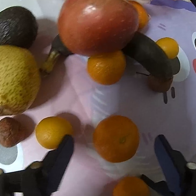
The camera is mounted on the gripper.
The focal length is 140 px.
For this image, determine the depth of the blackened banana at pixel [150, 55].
Measured from the camera, the blackened banana at pixel [150, 55] is 13.2 cm away.
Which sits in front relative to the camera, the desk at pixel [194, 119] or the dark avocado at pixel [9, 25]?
In the depth comparison of the desk at pixel [194, 119] and the dark avocado at pixel [9, 25], the closer one is the dark avocado.
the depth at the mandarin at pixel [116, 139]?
The mandarin at pixel [116, 139] lies at roughly 11.8 cm from the camera.
